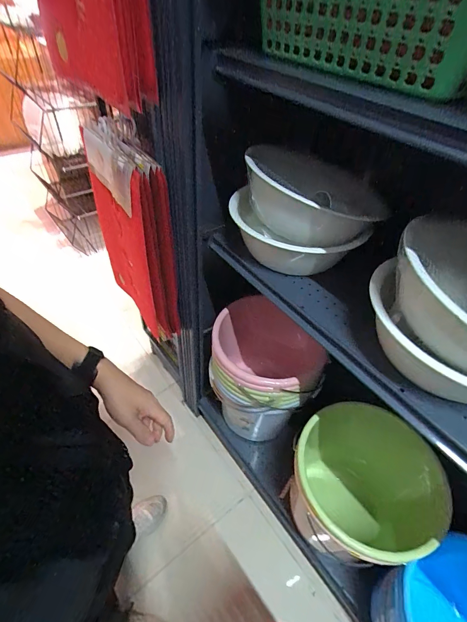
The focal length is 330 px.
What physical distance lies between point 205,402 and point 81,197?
141.9 cm

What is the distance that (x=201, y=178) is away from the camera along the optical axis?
2.403ft

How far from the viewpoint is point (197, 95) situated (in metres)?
0.56

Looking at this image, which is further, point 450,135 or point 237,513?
point 237,513

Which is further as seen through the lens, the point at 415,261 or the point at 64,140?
the point at 64,140

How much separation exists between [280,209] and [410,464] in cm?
80.3

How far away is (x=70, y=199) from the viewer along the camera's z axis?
1.98m

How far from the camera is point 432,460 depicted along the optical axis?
883 millimetres

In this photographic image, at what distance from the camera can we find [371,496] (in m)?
1.02

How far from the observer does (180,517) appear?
1193 millimetres

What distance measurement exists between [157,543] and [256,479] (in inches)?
15.70

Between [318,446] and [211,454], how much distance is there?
1.481 ft

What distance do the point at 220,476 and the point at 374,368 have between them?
94.6 centimetres

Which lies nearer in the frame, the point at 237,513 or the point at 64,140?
the point at 237,513

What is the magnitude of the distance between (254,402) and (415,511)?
21.99 inches

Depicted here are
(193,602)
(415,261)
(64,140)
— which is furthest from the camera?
(64,140)

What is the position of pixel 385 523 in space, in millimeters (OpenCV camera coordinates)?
(463, 650, 994)

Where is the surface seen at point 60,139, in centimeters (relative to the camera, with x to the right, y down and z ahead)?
(-82.4, -81.6, 154.8)

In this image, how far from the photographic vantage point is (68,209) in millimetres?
1995

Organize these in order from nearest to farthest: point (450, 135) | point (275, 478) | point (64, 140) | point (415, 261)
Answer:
point (450, 135)
point (415, 261)
point (275, 478)
point (64, 140)

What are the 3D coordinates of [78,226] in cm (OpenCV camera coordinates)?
(-97.2, -53.2, 203.6)

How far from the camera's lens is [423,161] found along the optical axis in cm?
38.5

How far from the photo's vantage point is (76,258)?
2041 mm
